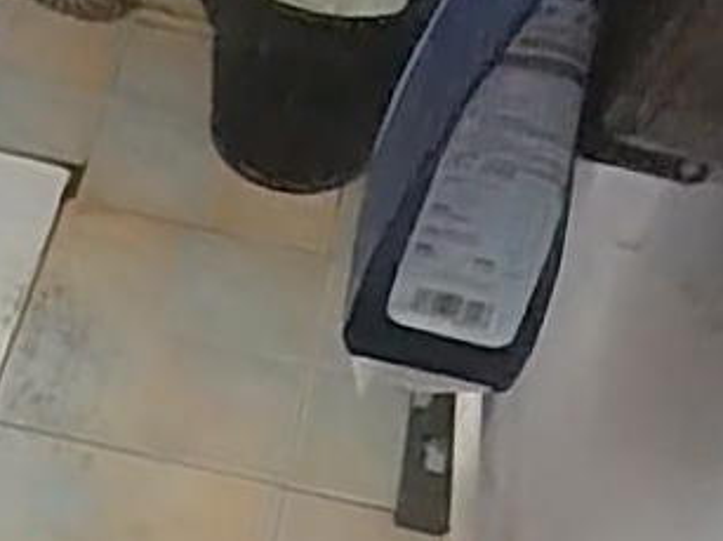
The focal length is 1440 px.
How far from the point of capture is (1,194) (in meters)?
1.553

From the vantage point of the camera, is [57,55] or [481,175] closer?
[481,175]

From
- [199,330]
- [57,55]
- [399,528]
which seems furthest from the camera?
[57,55]

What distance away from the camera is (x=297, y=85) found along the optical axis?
1.553 m

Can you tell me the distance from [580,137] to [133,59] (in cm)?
114.1

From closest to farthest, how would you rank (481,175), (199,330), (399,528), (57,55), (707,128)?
(707,128), (481,175), (399,528), (199,330), (57,55)

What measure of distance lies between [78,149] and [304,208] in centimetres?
29.7

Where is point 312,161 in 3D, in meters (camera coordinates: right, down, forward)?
(-0.055, -0.121, 1.583)

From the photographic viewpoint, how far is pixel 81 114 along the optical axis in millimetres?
1697

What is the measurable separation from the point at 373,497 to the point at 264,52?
0.508 meters

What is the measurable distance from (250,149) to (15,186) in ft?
0.874

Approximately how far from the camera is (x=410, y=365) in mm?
730

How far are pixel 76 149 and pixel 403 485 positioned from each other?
602 mm

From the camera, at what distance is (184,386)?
4.747 ft

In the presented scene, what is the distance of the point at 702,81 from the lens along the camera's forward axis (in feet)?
1.810

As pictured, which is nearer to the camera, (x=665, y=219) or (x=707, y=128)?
(x=707, y=128)

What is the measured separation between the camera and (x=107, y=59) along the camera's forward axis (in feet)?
5.554

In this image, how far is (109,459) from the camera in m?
1.389

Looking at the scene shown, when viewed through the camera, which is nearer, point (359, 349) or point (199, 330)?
point (359, 349)

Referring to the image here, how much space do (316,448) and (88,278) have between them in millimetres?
314

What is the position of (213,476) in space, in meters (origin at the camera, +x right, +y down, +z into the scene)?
(-0.144, 0.199, 1.395)

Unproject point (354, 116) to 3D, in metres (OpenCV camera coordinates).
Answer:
(-0.008, -0.163, 1.520)

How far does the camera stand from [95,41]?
1.698 meters
